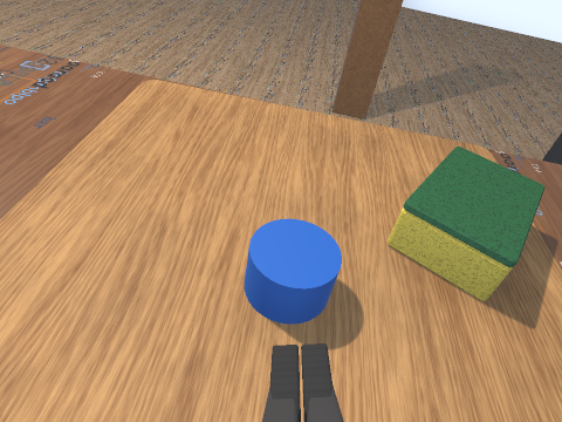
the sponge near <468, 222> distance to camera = 22.7 centimeters
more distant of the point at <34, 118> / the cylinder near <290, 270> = The point at <34, 118>
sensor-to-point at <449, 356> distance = 19.9 centimeters
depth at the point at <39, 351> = 17.3 centimeters
